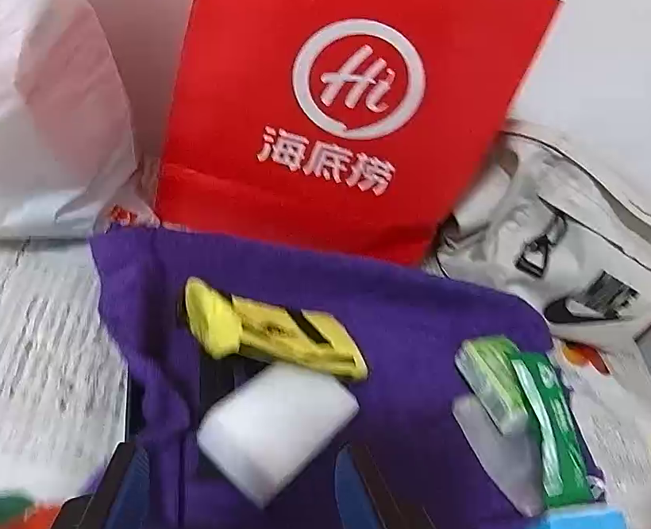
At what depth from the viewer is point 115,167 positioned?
32.0cm

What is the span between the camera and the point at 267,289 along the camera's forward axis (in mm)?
342

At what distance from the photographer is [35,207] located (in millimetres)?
270

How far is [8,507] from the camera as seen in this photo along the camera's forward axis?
6.97 inches

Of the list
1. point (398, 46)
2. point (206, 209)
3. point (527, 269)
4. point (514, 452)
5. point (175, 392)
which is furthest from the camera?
point (527, 269)

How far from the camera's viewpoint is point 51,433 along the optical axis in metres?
0.215

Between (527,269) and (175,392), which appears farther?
(527,269)

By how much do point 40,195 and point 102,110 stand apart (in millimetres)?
67

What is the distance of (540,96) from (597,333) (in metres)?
0.255

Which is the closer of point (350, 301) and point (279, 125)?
point (279, 125)

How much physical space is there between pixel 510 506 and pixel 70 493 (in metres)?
0.275

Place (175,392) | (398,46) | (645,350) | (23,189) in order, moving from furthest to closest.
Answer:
(645,350) → (398,46) → (23,189) → (175,392)

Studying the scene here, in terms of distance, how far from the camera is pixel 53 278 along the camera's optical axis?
0.288 metres

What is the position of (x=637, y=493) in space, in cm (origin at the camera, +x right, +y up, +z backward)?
(32.0, -20.5, -37.1)

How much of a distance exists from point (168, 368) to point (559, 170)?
0.352 metres

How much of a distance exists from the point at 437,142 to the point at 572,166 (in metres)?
0.143

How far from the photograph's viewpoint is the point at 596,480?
11.99 inches

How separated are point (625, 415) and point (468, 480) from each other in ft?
0.949

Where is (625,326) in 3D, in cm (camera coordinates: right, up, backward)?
(34.5, -5.5, -47.8)

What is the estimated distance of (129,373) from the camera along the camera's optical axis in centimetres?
22.5

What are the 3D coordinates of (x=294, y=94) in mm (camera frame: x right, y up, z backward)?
(-17, 113, -308)

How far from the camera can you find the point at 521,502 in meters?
0.286

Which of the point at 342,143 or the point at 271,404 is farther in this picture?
the point at 342,143
